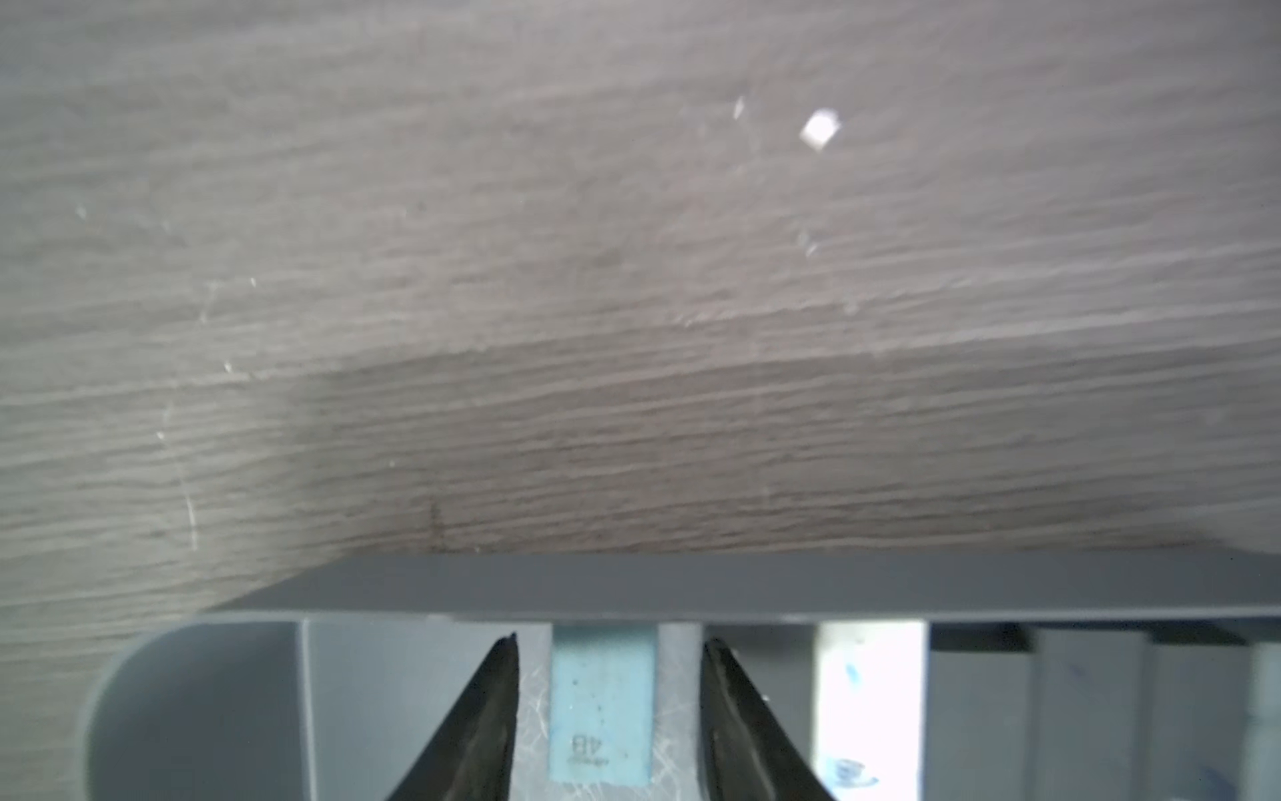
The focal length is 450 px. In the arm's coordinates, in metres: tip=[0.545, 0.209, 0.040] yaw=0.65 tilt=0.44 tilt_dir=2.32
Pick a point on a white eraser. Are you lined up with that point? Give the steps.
White eraser: pixel (820, 129)
Spot straight below the gripper: (623, 646)
Gap right in the image ≈ 0.045 m
Gap up in the image ≈ 0.112 m
Image right, in the arm's axes = (cos(yaw), sin(yaw)) = (cos(0.65), sin(0.65)) = (0.796, 0.605)
Image up, in the arm's axes = (-sin(yaw), cos(yaw)) = (-0.605, 0.796)
Move = gap right · image right + gap up · image up = 0.045 · (0.796, 0.605) + 0.112 · (-0.605, 0.796) = (-0.032, 0.116) m
New position = tip + move = (0.545, 0.209) + (-0.032, 0.116) = (0.513, 0.325) m
Length of the move = √((-0.032)² + 0.116²) = 0.120 m
Lined up (within 0.02 m)? 0.120 ≥ 0.02, so no
